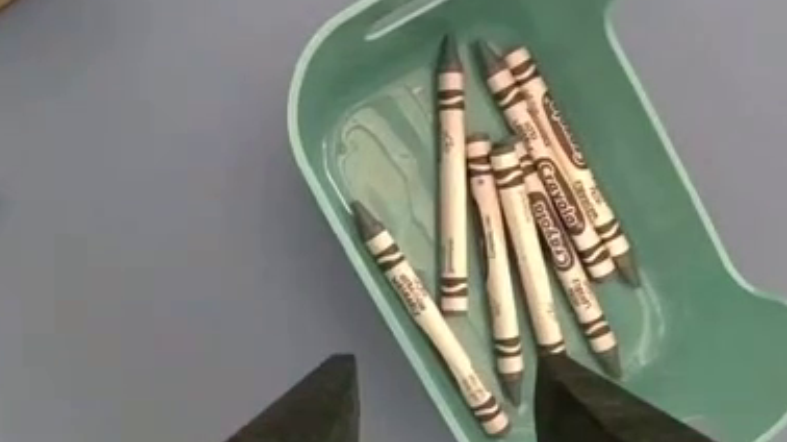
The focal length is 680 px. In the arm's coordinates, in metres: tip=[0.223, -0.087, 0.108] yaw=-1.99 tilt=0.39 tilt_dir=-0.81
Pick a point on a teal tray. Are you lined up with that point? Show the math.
Teal tray: at (688, 338)
Where the gripper would land: (362, 329)
Offset right in the image ≈ 0.109 m
Offset up in the image ≈ -0.004 m
Image right, in the arm's axes = (cos(yaw), sin(yaw)) = (cos(-1.99), sin(-1.99)) = (-0.407, -0.913)
Image up, in the arm's axes = (-sin(yaw), cos(yaw)) = (0.913, -0.407)
Move = offset right · image right + offset up · image up = 0.109 · (-0.407, -0.913) + (-0.004) · (0.913, -0.407) = (-0.048, -0.098) m
Target = tip + move = (0.223, -0.087) + (-0.048, -0.098) = (0.175, -0.185) m
Distance to move = √((-0.048)² + (-0.098)²) = 0.109 m
Lined up (within 0.02 m)? 0.109 ≥ 0.02, so no
